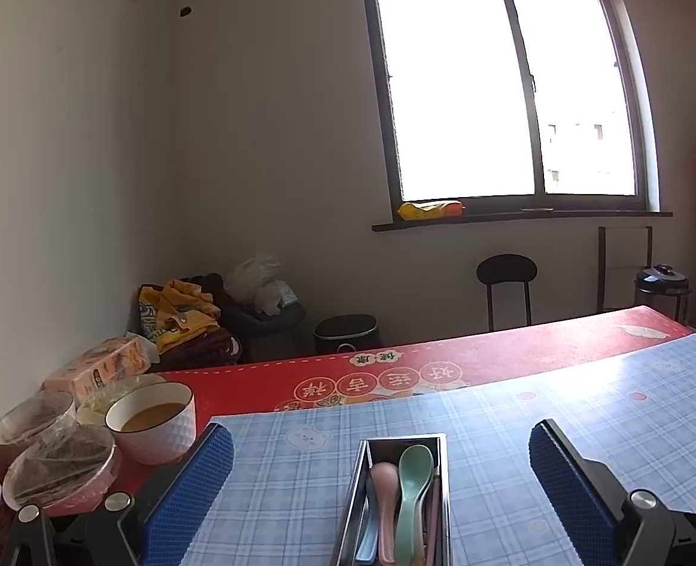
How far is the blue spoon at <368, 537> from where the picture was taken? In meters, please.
It's about 0.281 m away.
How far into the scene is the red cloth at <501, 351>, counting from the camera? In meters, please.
The depth is 0.640 m.
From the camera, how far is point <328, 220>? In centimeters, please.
Its depth is about 140.4 cm.
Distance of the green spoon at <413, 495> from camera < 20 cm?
No.
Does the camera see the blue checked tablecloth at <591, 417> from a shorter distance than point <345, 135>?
Yes.
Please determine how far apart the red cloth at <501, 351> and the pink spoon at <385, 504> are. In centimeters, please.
About 42.3 cm, straight-line.
